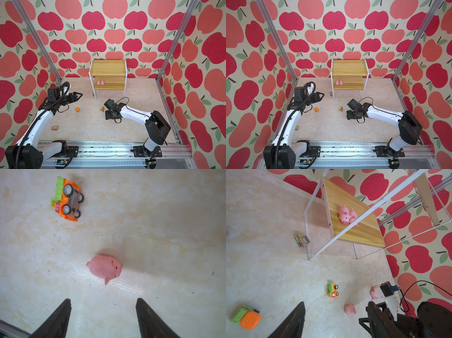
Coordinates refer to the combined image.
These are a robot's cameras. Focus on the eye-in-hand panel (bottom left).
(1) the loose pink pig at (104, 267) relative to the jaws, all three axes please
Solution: right by 3 millimetres, up by 10 millimetres and forward by 42 millimetres
